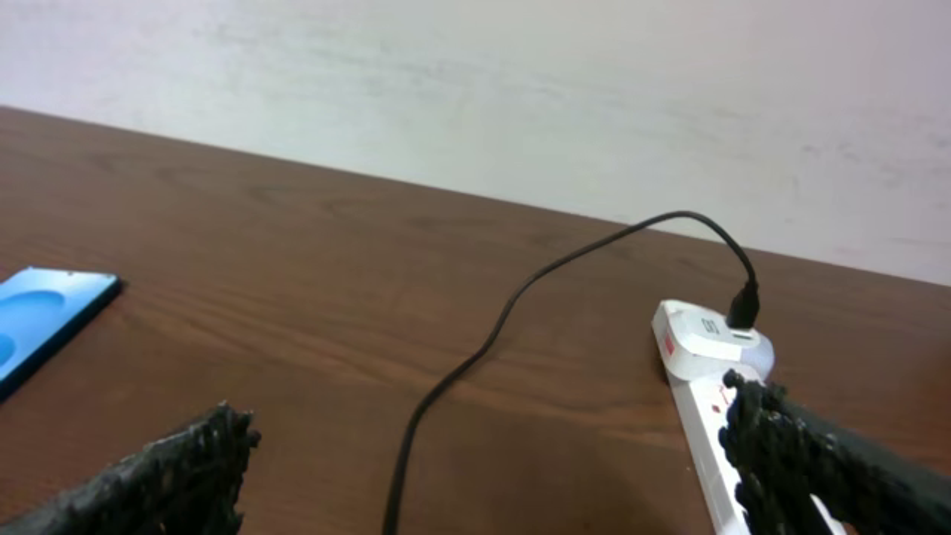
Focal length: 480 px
Question: How far does the phone sit to either side of the jaws, in cm? Round it. Reply in plain English.
Answer: Probably 30 cm to the left.

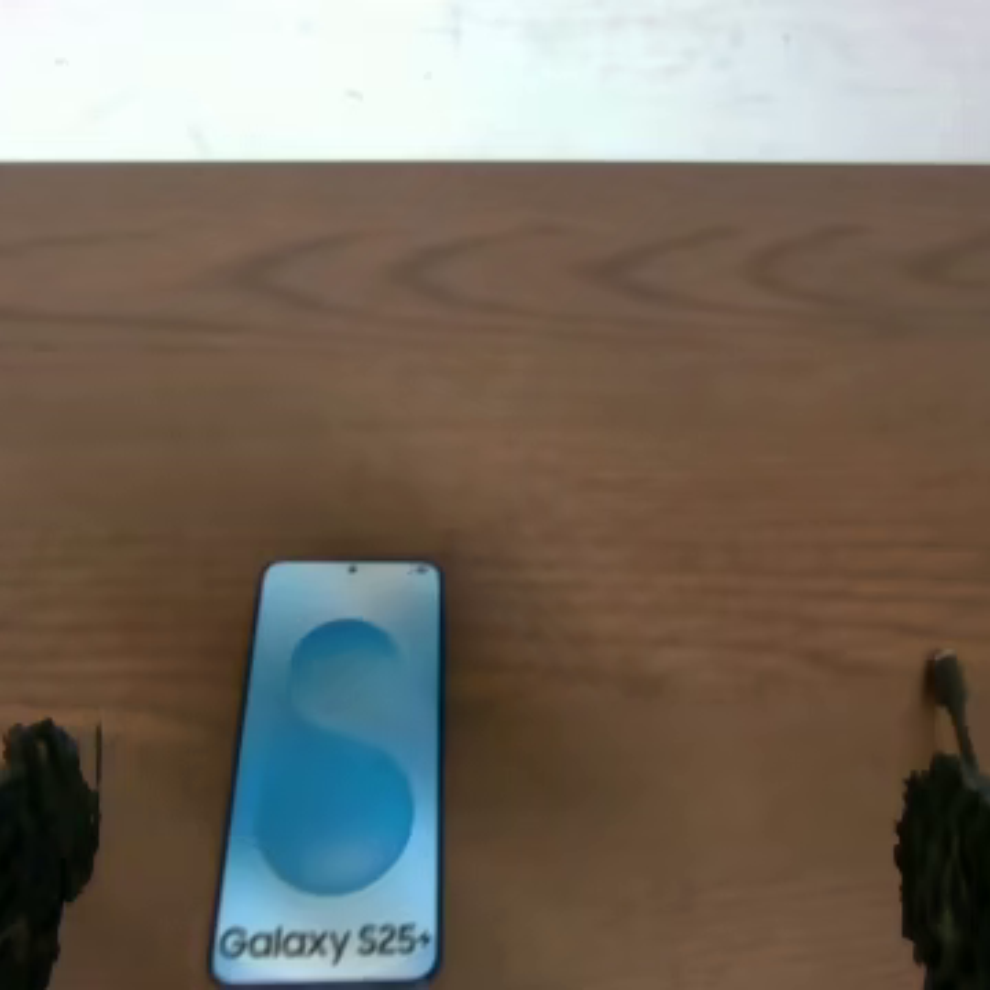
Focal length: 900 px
Question: How far does the phone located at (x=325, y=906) sit to either side of the jaws, in cm? Round it. Reply in plain English.
Answer: Probably 6 cm to the left.

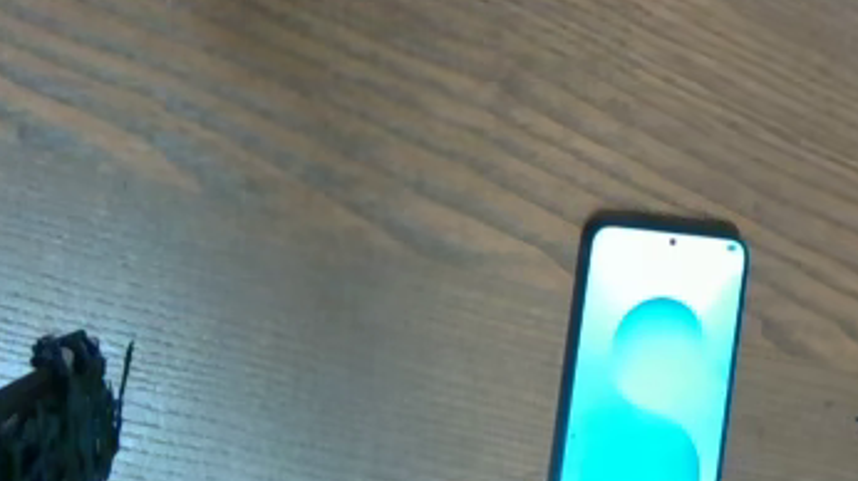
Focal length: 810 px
Question: How far does the phone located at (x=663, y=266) sit to either side of the jaws, in cm? Round it. Reply in plain English.
Answer: Probably 7 cm to the right.

